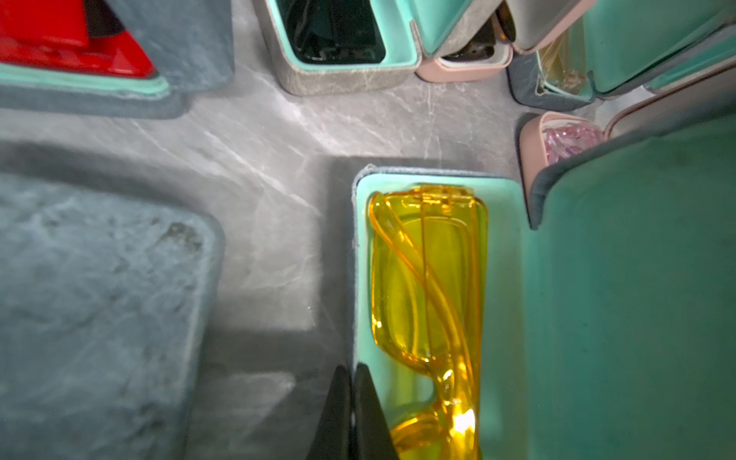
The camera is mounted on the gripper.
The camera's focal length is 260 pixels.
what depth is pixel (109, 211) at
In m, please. 0.057 meters
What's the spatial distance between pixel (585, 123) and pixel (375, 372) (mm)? 199 millimeters
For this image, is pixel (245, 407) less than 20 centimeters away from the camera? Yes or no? yes
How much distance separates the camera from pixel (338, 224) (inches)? 4.4 inches
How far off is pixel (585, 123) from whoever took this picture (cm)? 17.0 centimeters
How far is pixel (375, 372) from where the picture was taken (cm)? 10.0 centimeters
